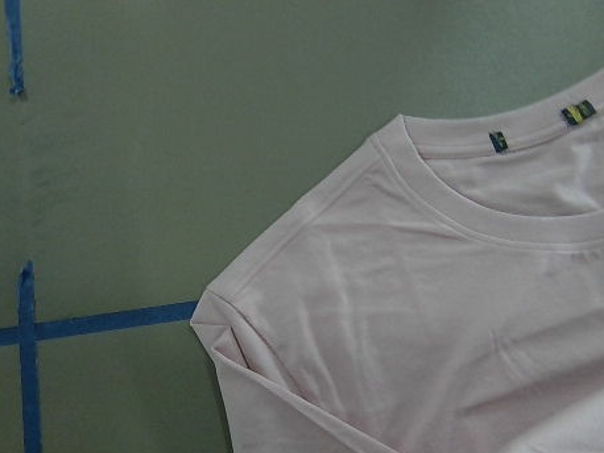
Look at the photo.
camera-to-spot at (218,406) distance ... 13.0 in
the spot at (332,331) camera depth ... 13.4 in
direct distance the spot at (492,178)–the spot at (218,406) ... 8.0 in
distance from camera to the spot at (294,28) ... 15.5 in
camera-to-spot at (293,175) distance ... 14.4 in
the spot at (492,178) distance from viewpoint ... 14.4 in
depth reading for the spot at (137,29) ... 15.5 in
